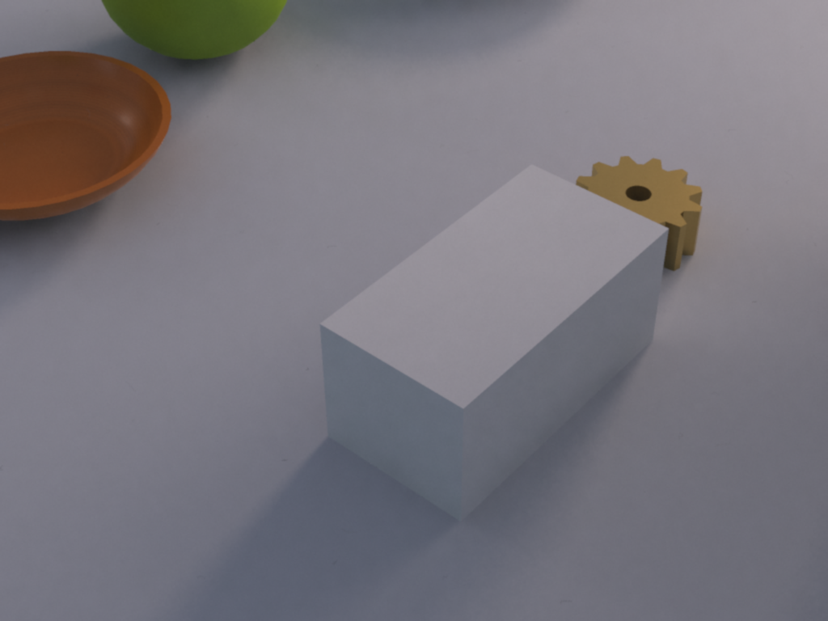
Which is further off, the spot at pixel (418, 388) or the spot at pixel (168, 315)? the spot at pixel (168, 315)
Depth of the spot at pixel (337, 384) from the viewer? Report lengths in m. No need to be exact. 0.37 meters
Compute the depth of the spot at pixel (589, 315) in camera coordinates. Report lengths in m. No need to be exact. 0.38 meters
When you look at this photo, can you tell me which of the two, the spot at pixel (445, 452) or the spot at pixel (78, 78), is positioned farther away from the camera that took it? the spot at pixel (78, 78)
